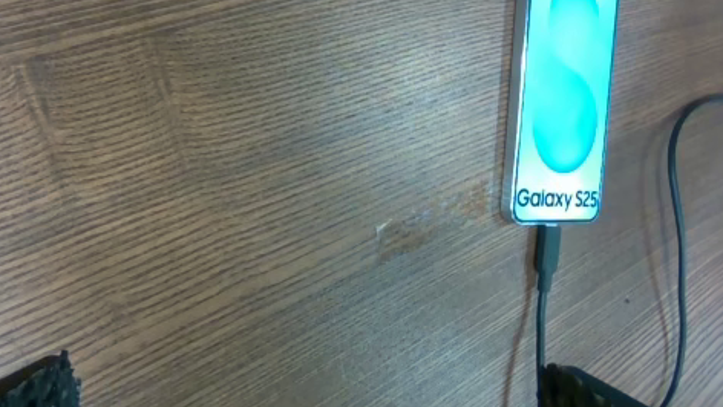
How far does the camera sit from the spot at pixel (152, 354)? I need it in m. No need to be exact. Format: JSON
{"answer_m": 0.15}
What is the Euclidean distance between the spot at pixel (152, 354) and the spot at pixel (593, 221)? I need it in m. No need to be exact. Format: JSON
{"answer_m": 0.24}
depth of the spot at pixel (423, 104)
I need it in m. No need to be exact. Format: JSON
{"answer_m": 0.21}
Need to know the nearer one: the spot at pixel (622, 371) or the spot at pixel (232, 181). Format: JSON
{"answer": "spot at pixel (232, 181)"}
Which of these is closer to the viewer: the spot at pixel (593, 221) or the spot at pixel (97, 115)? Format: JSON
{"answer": "spot at pixel (97, 115)"}
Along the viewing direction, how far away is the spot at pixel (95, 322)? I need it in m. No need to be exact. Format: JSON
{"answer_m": 0.14}
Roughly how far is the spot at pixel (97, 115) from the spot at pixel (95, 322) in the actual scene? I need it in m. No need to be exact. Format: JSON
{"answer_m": 0.06}
